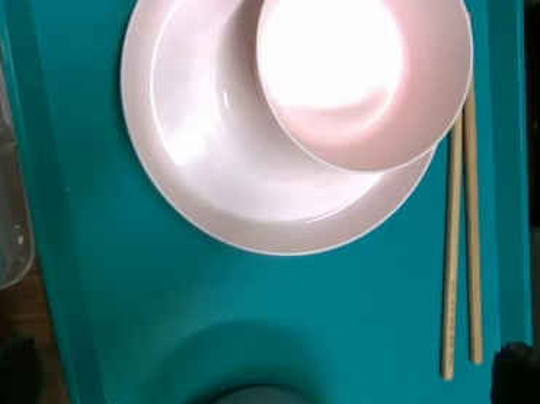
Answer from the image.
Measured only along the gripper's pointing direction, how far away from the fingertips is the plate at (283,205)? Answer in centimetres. 17.6 cm
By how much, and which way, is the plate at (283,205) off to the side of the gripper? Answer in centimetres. right 0.9 cm
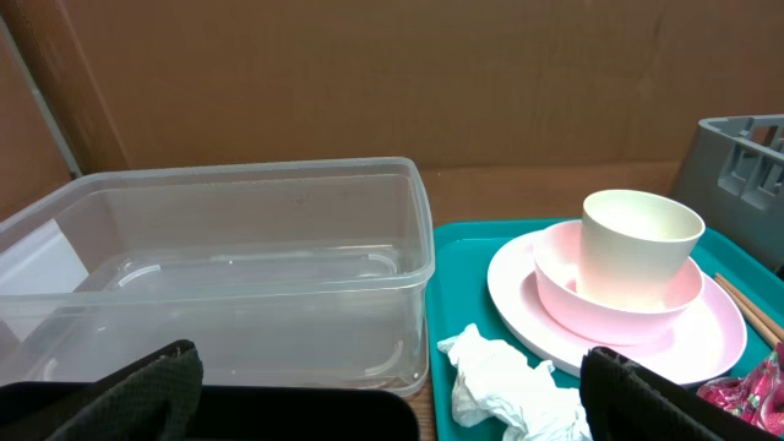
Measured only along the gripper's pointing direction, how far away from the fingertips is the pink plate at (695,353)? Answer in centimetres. 13.6 cm
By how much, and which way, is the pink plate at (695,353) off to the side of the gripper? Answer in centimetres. right 21.2 cm
